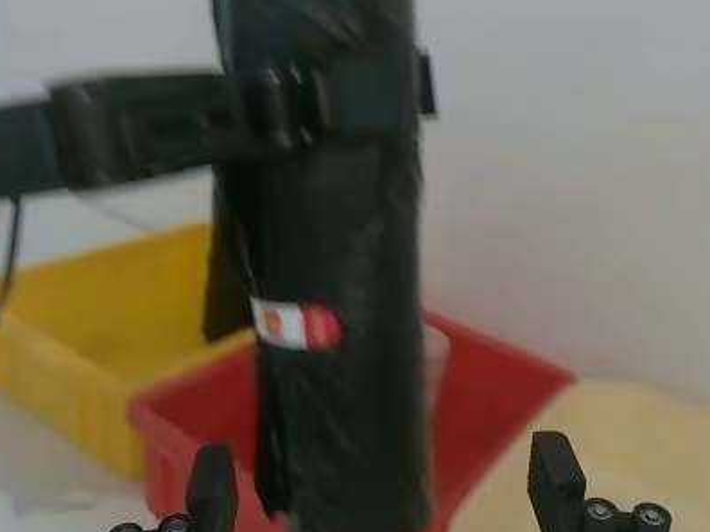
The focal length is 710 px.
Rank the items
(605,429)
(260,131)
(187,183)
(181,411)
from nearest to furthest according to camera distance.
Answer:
(260,131)
(181,411)
(605,429)
(187,183)

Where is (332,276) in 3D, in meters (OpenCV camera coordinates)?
(-0.006, 0.003, 0.177)

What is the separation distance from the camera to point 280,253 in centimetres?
17.9

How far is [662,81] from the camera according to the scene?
456 mm

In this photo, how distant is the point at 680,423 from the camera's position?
44.3 centimetres

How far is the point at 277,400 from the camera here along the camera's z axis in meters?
0.19

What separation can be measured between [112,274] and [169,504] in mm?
233

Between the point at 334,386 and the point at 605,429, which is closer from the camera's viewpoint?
the point at 334,386

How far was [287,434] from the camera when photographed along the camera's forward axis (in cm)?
19.5

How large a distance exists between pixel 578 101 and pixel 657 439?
234 millimetres

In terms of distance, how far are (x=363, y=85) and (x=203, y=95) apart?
3.5 centimetres

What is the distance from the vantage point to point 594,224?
502 millimetres

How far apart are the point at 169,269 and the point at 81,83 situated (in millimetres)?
458

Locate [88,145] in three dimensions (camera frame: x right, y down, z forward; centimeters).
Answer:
(-5.8, -2.6, 15.4)

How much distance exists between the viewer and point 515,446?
38.0cm

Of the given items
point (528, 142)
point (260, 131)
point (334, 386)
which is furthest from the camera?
point (528, 142)

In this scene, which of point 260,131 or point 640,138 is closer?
point 260,131

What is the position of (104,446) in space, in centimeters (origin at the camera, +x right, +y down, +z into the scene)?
(-15.0, 10.9, 41.6)

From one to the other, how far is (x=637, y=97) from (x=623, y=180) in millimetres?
55

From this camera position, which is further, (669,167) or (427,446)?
(669,167)

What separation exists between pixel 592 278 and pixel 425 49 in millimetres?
212

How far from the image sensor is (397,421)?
0.19m

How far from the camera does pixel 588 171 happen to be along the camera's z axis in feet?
1.62
